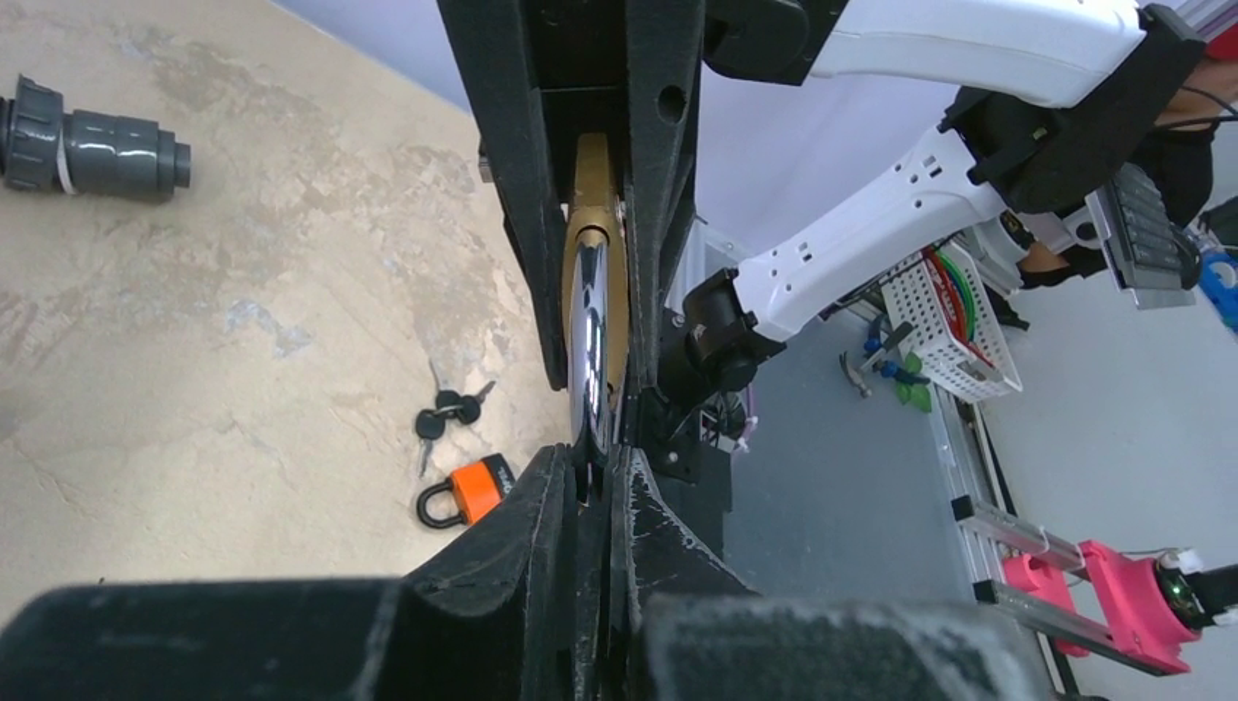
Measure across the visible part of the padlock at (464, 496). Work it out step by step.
Real size: about 7.1 cm
Opposite edges: (423, 523), (509, 467)
Size in pixels = sqrt((509 - 423)^2 + (523 - 467)^2) = 103 px
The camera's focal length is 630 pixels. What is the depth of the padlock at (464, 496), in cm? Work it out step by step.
Depth = focal length * real size / size in pixels = 630 * 7.1 / 103 = 43.4 cm
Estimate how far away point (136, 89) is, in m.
0.48
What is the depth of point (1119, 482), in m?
2.19
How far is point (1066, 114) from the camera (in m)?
0.36
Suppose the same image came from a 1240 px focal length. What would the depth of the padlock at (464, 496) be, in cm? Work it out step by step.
Depth = focal length * real size / size in pixels = 1240 * 7.1 / 103 = 85.5 cm
